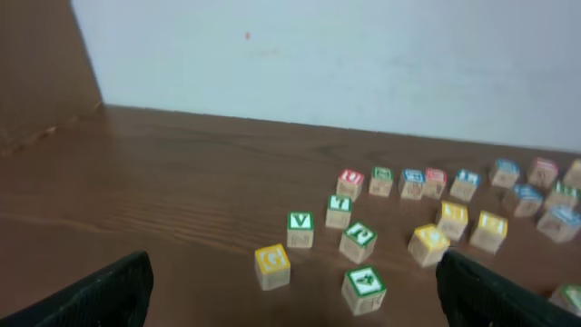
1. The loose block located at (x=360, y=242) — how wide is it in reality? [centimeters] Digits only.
4.1
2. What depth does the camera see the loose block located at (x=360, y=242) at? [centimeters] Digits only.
32.4
